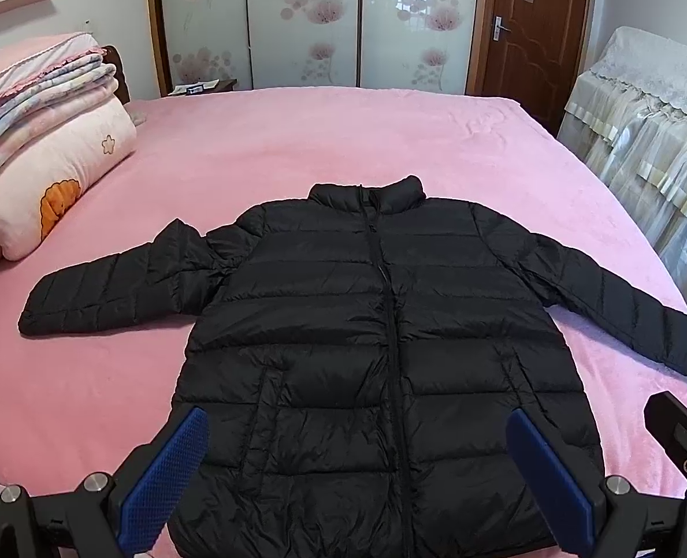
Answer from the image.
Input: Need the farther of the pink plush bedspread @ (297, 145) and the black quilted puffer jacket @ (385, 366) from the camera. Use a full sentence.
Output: Of the pink plush bedspread @ (297, 145) and the black quilted puffer jacket @ (385, 366), the one sitting further away is the pink plush bedspread.
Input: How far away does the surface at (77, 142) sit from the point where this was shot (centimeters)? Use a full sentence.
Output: The estimated depth of the surface at (77, 142) from the camera is 69.0 centimeters.
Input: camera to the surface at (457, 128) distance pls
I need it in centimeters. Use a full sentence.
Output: Looking through the camera, the surface at (457, 128) is about 103.4 centimeters away.
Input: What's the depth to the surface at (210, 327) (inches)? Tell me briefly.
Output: The surface at (210, 327) sits 15.9 inches from the camera.
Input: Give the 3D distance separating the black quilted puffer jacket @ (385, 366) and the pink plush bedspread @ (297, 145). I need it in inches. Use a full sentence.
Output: The actual distance between the black quilted puffer jacket @ (385, 366) and the pink plush bedspread @ (297, 145) is close to 28.4 inches.
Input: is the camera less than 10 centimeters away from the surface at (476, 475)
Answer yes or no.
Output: No.
